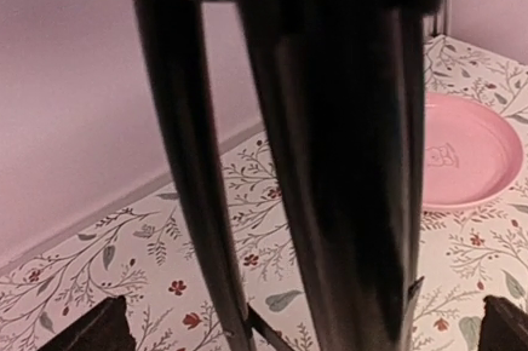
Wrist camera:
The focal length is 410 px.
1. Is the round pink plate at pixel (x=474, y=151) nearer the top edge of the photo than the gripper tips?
Yes
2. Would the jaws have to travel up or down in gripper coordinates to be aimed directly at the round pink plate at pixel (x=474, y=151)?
Down
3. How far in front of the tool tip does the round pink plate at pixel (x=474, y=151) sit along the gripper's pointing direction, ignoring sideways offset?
32.5 cm
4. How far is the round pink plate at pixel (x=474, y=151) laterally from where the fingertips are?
Right 19.5 cm
